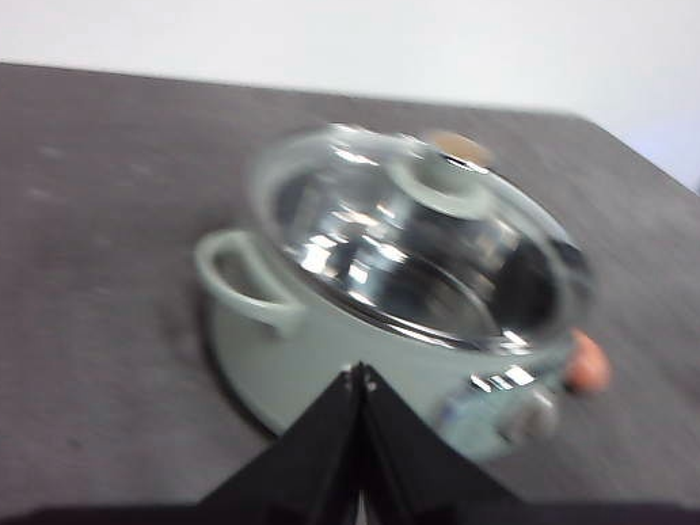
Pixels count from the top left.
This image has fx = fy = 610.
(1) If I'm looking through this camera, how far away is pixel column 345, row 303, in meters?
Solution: 0.316 meters
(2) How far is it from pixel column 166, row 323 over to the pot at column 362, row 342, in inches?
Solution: 7.7 inches
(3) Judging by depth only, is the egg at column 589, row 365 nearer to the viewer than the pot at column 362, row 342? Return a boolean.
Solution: False
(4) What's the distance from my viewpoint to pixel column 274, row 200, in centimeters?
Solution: 38.9 centimeters
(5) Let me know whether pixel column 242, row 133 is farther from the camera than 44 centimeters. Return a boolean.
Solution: True
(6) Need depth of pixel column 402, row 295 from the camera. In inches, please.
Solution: 20.0 inches
